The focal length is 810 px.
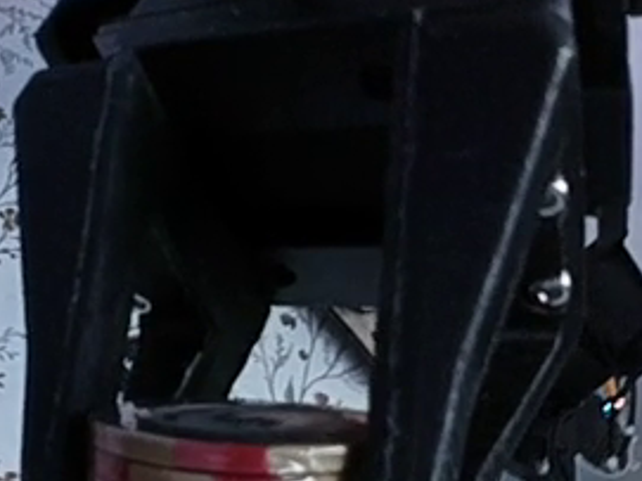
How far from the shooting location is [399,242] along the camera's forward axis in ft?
0.302

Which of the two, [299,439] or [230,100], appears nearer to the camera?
[299,439]

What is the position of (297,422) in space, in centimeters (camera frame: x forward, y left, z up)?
(9.8, 0.3, -2.2)

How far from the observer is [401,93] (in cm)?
9.8

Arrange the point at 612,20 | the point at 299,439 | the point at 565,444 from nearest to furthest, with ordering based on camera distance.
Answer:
the point at 299,439 < the point at 612,20 < the point at 565,444

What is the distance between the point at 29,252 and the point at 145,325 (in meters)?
0.041

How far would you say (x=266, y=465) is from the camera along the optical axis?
0.082 metres

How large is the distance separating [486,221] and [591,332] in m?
0.475

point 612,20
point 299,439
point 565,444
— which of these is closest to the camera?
point 299,439

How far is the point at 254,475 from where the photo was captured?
82 mm

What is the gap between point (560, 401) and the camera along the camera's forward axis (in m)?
0.551

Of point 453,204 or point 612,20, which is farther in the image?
point 612,20

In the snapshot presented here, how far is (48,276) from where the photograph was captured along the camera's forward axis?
0.347 ft

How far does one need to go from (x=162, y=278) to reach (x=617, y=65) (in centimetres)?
8.2

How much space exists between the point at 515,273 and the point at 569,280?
3.2cm

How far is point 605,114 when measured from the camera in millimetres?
126

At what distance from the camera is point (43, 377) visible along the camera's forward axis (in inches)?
3.96

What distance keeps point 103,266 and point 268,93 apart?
0.035 m

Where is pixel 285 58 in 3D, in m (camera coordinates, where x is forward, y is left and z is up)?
(0.113, 0.005, 0.026)

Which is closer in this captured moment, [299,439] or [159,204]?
[299,439]

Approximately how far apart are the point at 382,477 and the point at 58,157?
0.065 metres

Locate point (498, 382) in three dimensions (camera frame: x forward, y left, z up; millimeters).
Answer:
(120, -27, -21)

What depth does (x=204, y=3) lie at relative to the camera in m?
0.120
